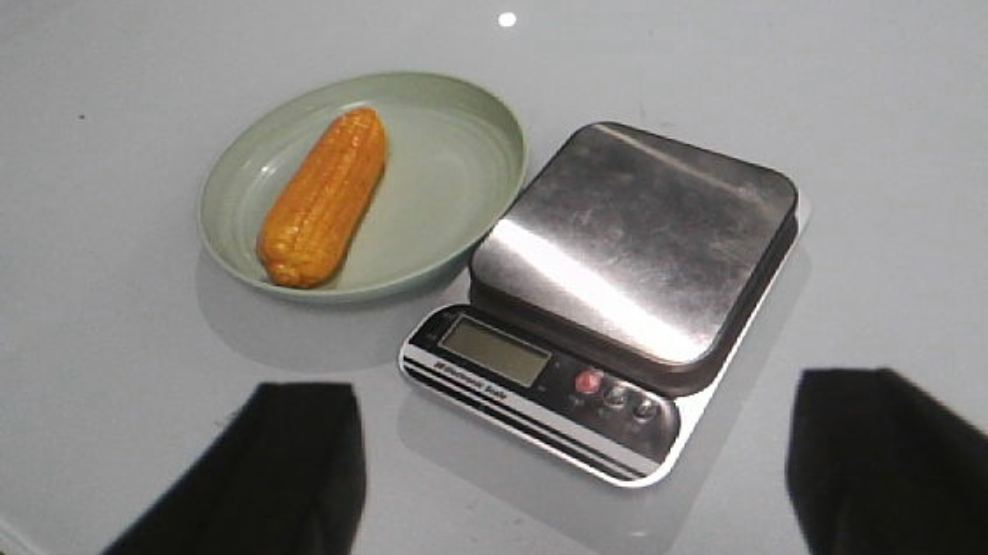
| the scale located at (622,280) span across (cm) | 13.9 |
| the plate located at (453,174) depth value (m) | 0.537 |
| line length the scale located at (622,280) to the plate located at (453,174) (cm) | 16.0 |
